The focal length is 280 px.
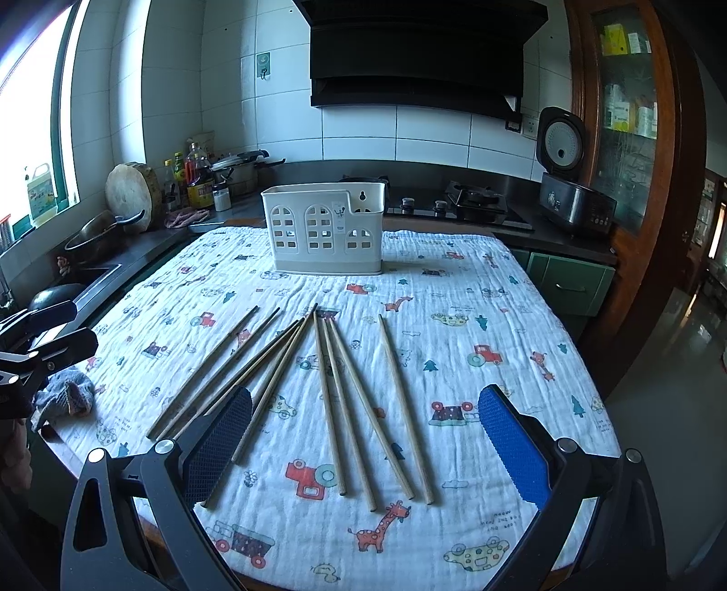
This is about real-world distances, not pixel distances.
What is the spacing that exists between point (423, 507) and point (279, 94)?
1452 millimetres

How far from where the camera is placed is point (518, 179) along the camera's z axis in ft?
3.45

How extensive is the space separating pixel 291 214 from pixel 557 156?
1.13 m

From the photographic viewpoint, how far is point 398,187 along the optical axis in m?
1.14

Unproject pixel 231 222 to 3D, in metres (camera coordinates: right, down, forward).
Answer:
(-0.401, -0.270, 0.767)

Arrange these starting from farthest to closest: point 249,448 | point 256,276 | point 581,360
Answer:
point 256,276
point 581,360
point 249,448

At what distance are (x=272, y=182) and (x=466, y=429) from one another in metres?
1.32

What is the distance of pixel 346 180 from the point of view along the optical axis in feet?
3.29

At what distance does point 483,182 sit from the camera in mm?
1094

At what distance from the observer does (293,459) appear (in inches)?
8.14

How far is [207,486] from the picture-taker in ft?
0.21

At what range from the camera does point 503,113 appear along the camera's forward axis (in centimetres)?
85.8

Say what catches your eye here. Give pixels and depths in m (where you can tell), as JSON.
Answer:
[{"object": "crumpled grey-blue rag", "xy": [68, 393]}, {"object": "long light-brown wooden chopsticks", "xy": [344, 401], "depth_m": 0.254}, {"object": "black gas hob", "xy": [473, 205], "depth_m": 0.897}, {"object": "round wooden chopping board", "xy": [130, 191]}]

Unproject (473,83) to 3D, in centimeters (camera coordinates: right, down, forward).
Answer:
(44.8, -91.2, 78.6)

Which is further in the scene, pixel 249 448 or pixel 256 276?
pixel 256 276

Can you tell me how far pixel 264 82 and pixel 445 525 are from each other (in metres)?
1.53

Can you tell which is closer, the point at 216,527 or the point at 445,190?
the point at 216,527

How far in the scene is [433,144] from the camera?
3.453 ft
